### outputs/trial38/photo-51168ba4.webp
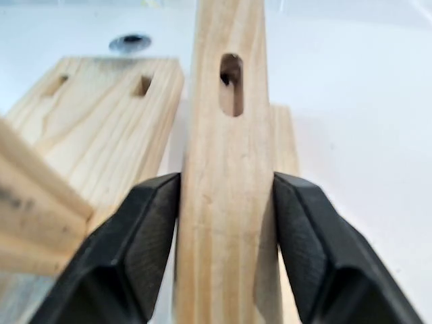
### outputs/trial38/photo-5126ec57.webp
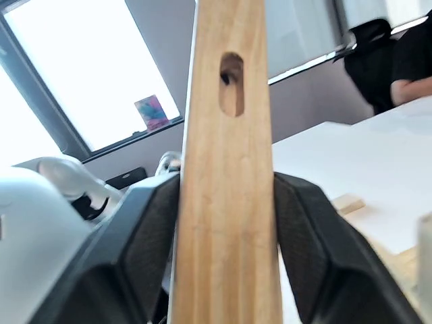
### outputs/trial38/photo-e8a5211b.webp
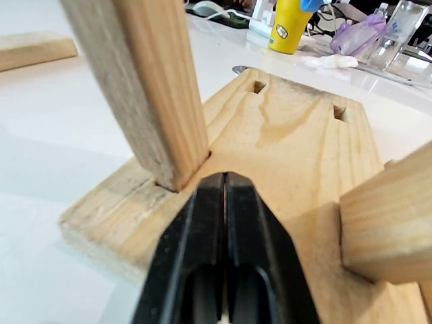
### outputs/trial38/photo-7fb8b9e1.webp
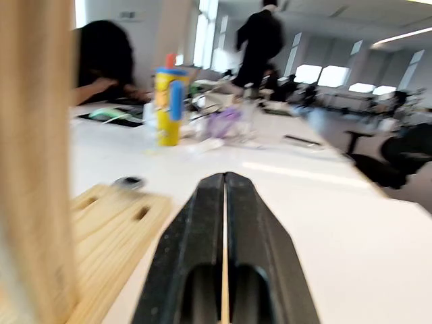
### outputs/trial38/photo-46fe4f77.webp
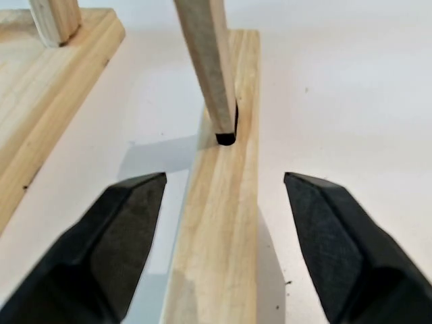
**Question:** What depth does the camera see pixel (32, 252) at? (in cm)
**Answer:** 11

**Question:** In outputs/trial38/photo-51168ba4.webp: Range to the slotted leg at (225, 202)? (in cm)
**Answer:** 8

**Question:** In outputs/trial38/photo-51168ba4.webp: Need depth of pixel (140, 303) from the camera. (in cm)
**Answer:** 6

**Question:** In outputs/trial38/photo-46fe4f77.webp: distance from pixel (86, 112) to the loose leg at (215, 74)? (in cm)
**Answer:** 14

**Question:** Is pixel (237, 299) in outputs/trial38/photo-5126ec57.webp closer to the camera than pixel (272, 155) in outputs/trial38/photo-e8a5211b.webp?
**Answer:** yes

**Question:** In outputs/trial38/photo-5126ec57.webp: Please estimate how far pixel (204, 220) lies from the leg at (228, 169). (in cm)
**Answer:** 2

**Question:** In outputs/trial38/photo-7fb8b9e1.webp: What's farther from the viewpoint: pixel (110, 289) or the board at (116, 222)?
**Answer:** board at (116, 222)

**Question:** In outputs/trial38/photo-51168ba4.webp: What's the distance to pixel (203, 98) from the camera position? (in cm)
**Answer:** 10

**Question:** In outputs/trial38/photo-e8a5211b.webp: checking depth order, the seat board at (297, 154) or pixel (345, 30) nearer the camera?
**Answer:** seat board at (297, 154)

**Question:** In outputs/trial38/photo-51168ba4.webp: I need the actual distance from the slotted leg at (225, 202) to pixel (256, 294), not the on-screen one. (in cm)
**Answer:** 3

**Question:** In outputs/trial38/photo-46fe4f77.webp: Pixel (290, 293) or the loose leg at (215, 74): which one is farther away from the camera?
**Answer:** pixel (290, 293)

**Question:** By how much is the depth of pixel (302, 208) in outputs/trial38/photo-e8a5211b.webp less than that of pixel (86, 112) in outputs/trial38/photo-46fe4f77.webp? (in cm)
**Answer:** 6

